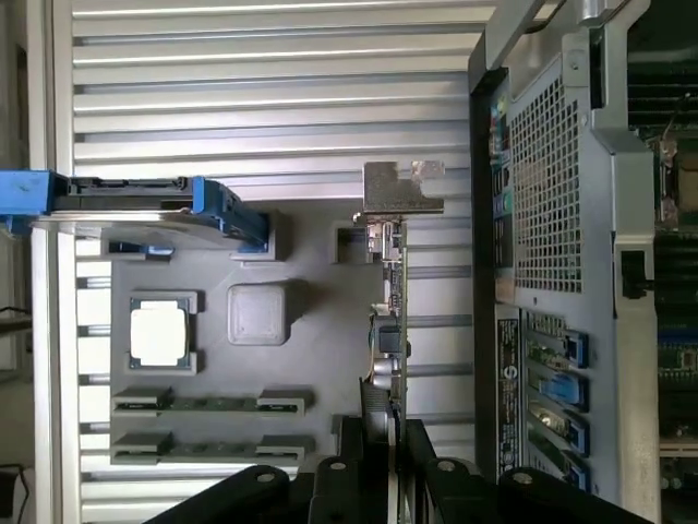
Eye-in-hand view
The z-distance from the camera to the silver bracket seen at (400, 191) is 13.0 cm.
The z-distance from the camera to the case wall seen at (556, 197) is 22.1 cm.
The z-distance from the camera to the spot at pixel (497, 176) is 30.7 cm.
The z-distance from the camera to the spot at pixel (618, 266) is 17.3 cm.
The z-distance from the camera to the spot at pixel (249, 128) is 34.5 cm.
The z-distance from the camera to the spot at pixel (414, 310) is 34.1 cm.
